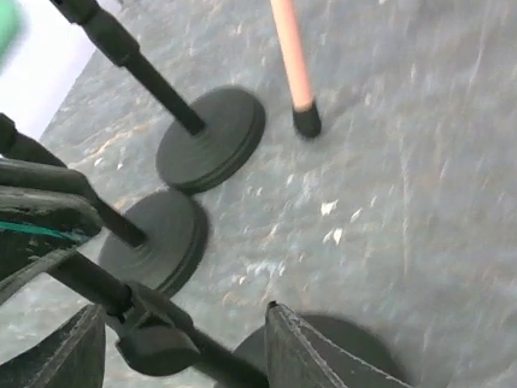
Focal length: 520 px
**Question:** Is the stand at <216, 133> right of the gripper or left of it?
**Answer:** Right

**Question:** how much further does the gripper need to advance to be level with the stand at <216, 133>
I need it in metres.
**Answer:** Approximately 0.270 m

